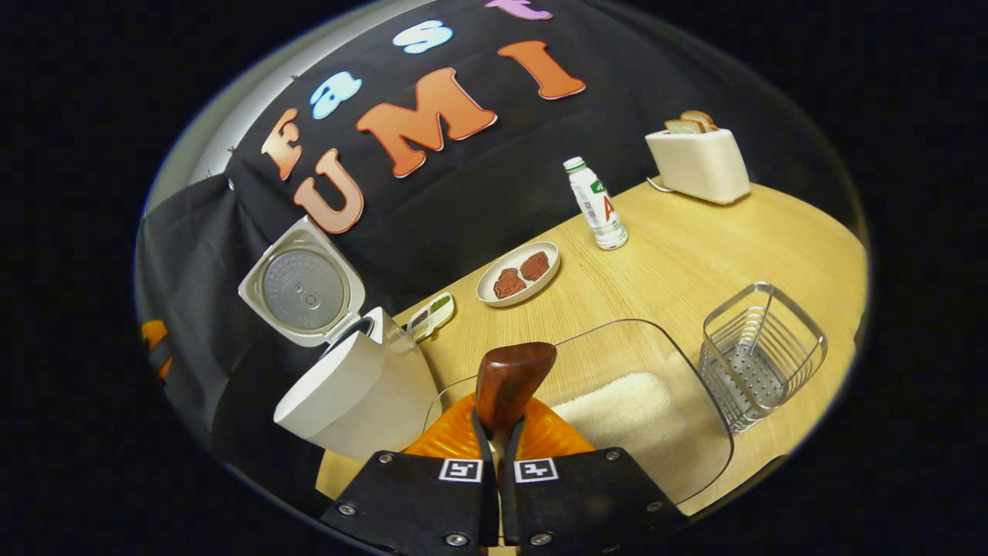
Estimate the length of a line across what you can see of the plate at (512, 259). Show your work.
True span ≈ 20.4 cm
Edge pixels: (480, 300), (558, 249)
Span in pixels = √((558 − 480)² + (300 − 249)²) = 93 px
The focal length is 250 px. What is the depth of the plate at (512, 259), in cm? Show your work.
Depth = focal length × true span ÷ span in pixels = 250 × 20.4 ÷ 93 = 54.8 cm
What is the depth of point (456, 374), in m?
0.370
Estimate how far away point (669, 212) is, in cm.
38.6
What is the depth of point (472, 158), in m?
0.617
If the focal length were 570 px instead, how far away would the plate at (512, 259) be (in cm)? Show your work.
Depth = focal length × true span ÷ span in pixels = 570 × 20.4 ÷ 93 = 125.0 cm
